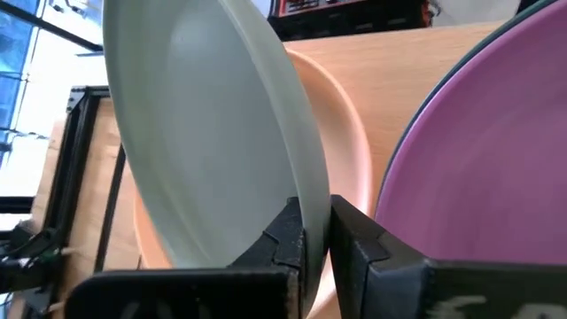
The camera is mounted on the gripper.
checking depth order, the peach plate seen at (341, 115) or the spot at (38, 157) nearer the camera? Answer: The peach plate seen at (341, 115)
checking depth order, the spot at (65, 35) or the spot at (545, 242) nearer the camera? Answer: The spot at (545, 242)
checking depth order, the spot at (82, 14) or the spot at (413, 261) nearer the camera? Answer: The spot at (413, 261)
checking depth order, the spot at (458, 36) or the spot at (107, 168) nearer the camera? Answer: The spot at (458, 36)
